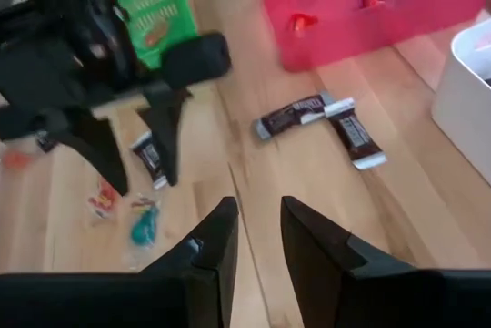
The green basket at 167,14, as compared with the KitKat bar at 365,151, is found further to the left in the image.
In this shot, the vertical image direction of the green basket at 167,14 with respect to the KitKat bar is up.
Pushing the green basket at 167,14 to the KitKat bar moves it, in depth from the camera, closer
